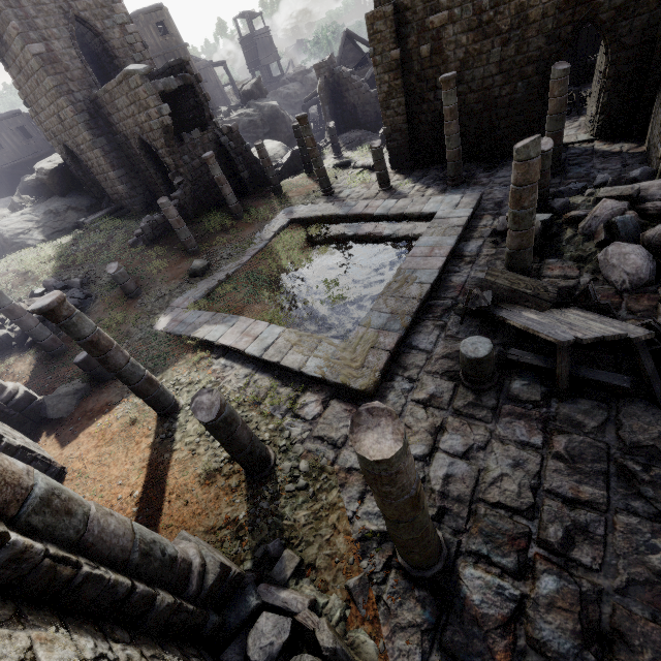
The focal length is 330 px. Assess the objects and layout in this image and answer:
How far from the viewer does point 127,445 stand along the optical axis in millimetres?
8070

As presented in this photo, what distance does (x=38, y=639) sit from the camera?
2.23 metres

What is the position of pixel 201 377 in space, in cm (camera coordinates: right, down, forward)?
(-369, 135, 949)

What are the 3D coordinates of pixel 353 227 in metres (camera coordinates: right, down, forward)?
(1.04, -4.59, 14.76)

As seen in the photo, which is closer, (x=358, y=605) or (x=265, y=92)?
(x=358, y=605)

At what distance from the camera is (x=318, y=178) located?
17.7 m

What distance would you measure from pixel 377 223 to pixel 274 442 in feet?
34.2

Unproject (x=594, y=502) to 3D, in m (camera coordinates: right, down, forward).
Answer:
(3.78, 2.47, 4.74)

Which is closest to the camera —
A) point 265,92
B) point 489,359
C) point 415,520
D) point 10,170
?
point 415,520

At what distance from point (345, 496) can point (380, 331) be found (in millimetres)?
3978

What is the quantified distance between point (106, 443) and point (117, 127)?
18057 millimetres

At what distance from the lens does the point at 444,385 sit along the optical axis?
6977mm

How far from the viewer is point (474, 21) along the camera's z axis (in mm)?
12797

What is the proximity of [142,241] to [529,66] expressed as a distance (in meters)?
18.5

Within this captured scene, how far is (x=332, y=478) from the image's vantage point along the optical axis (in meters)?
6.23

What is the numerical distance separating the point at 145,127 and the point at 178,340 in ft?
41.4

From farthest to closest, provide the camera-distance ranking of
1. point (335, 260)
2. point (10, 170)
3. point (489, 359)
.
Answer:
point (10, 170) → point (335, 260) → point (489, 359)

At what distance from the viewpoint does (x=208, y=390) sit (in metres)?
5.68

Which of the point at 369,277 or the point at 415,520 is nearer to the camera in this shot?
the point at 415,520

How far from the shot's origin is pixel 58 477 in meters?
7.69

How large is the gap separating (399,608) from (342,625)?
2.66 ft

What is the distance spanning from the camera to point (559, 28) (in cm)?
1184

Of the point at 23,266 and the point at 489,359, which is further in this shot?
the point at 23,266
